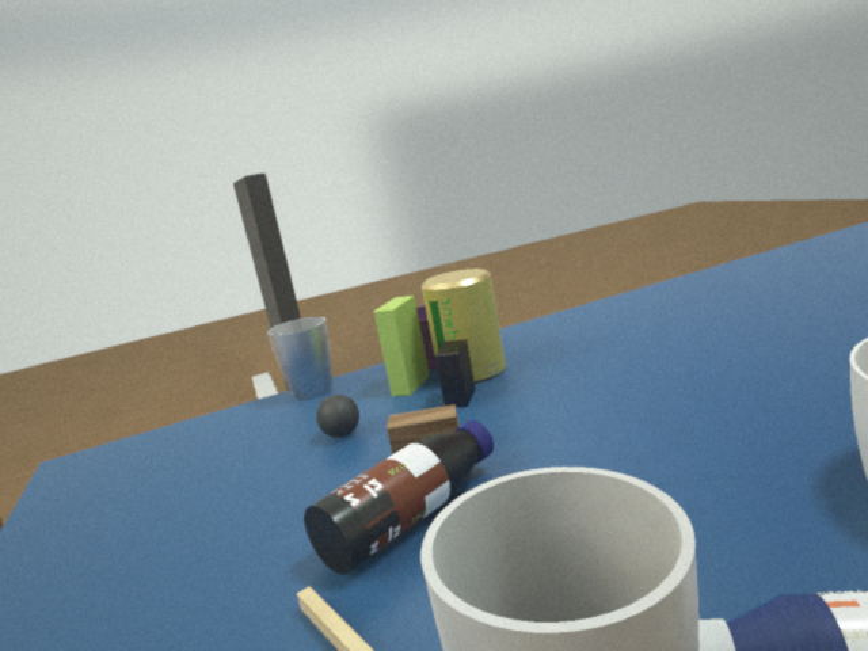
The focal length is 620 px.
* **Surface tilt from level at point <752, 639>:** 29 deg
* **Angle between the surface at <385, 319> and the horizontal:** 90 deg
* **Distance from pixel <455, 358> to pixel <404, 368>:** 8.0 cm
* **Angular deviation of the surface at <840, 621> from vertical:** 76 deg
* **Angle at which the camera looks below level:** 14 deg
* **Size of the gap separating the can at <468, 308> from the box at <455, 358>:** 1.3 cm
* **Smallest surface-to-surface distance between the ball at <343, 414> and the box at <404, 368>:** 7.1 cm
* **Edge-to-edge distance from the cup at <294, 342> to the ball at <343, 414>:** 9.9 cm
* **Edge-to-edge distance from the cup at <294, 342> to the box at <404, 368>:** 7.7 cm
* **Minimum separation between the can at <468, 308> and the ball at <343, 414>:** 11.3 cm
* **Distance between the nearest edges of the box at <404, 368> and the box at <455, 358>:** 4.6 cm
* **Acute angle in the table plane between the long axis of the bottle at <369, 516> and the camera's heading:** 47 deg
